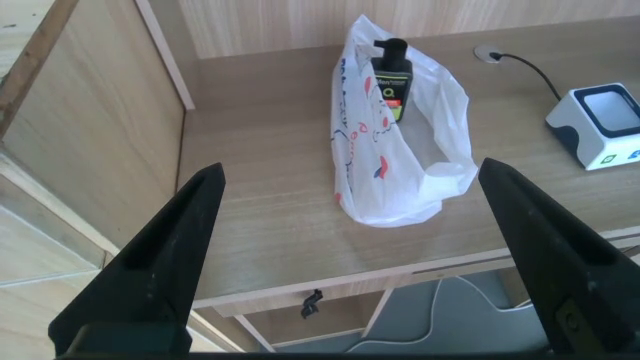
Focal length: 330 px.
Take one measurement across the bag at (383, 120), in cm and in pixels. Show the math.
Actual size ≈ 19.9 cm
Endpoints: (331, 124), (465, 114)
Size in the image = √((465 − 331)² + (124 − 114)²) = 134 px
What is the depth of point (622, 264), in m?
0.076
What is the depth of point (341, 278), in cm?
39.4
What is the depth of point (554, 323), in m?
0.085
